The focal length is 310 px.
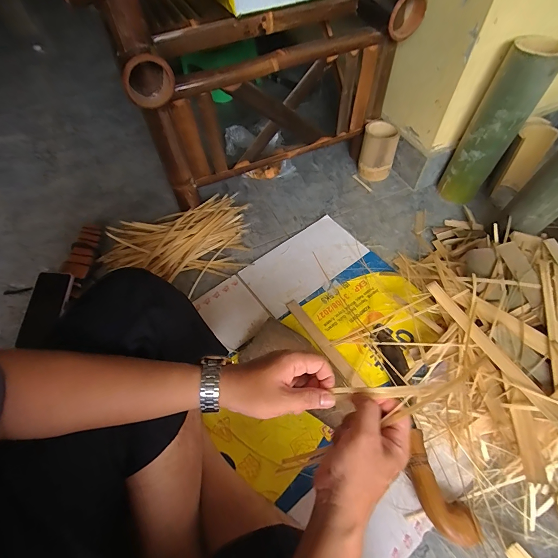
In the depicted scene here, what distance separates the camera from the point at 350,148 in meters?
0.905

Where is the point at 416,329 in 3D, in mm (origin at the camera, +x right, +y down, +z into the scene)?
(263, 95, 613)

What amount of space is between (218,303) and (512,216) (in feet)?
2.072

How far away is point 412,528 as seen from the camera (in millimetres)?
459

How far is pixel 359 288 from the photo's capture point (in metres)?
0.678

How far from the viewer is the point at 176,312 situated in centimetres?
43.1

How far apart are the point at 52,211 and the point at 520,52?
1102mm

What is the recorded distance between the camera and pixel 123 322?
402 millimetres

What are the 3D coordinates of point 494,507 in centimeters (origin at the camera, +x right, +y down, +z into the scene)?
(31.2, 33.0, 46.9)

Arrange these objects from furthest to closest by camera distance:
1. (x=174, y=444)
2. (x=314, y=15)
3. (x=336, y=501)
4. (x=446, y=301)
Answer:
(x=314, y=15)
(x=446, y=301)
(x=174, y=444)
(x=336, y=501)

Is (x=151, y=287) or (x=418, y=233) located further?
(x=418, y=233)

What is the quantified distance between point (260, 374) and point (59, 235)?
0.732 metres

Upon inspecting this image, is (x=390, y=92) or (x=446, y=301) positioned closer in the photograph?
(x=446, y=301)

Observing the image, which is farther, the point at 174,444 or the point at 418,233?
the point at 418,233

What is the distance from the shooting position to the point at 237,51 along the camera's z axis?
0.656 m

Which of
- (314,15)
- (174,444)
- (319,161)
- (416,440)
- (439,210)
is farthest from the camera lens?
(319,161)

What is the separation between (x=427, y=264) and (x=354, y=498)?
20.72 inches

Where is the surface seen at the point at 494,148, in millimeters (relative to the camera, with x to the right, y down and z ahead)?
(460, -280, 686)

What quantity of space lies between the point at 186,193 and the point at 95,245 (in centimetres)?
25.2

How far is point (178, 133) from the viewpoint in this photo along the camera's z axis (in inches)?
24.55

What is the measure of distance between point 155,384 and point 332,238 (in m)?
0.523

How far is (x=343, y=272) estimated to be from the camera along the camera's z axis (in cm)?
69.7

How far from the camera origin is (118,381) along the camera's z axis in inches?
13.21
